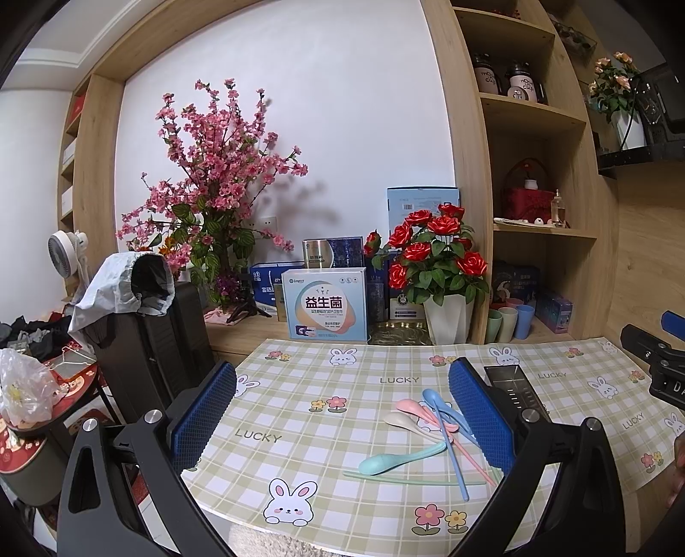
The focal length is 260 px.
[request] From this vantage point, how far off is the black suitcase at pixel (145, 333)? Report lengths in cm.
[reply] About 57.9 cm
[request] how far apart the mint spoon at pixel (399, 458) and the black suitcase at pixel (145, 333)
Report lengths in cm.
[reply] About 69.3 cm
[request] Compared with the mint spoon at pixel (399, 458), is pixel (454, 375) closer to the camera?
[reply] Yes
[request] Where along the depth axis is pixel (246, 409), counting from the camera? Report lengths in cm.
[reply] About 49.9 cm
